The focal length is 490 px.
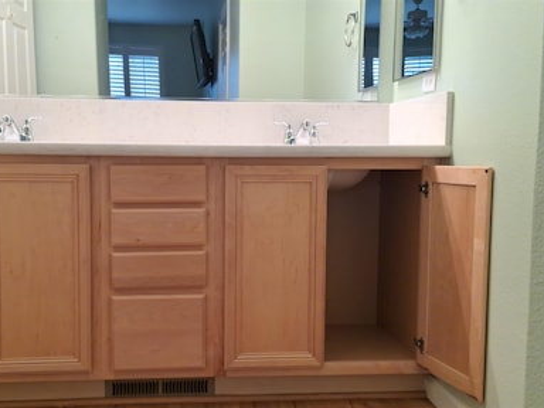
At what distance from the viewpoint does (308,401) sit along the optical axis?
5.68 feet

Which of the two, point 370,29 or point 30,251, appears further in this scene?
point 370,29

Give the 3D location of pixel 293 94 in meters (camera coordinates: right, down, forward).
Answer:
(0.09, -0.48, 2.18)

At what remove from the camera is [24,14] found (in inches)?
77.3

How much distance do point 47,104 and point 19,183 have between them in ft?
2.03

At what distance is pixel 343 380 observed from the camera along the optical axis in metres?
1.77

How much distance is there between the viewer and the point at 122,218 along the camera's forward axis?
149 centimetres

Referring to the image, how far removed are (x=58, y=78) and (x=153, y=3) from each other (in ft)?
1.67

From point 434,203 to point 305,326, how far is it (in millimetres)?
579

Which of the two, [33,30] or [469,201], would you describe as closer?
[469,201]

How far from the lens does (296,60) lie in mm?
2190

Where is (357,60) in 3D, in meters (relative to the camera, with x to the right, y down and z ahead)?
(0.37, -0.63, 2.22)

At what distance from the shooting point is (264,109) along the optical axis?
2119 millimetres

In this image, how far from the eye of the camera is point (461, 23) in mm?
1626

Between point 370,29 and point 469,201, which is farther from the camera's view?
point 370,29

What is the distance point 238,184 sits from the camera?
1.56m

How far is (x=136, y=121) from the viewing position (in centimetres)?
199

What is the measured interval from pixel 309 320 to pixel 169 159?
27.4 inches

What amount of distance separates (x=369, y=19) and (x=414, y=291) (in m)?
1.19

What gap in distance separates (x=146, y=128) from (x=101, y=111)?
0.64 ft

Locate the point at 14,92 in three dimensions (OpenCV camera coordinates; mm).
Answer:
(-1056, -458, 1926)
